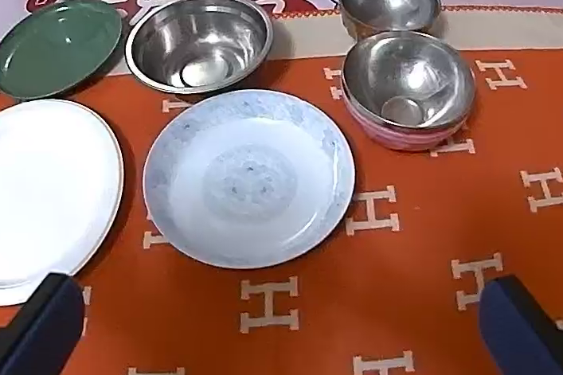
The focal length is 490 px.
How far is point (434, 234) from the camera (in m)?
0.39
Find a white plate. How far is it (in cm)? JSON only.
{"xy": [25, 198], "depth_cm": 42.2}
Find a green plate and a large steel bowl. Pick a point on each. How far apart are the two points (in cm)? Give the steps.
Green plate: at (56, 47), depth ≈ 55.4 cm
Large steel bowl: at (197, 44), depth ≈ 52.8 cm
Offset across the image ≈ 18.9 cm
Depth offset = 55.4 - 52.8 = 2.6 cm
Straight-line distance = √(offset across the image² + depth offset²) = √(18.9² + 2.6²) = 19.1 cm
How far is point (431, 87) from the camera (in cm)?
43.3
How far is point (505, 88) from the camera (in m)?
0.49
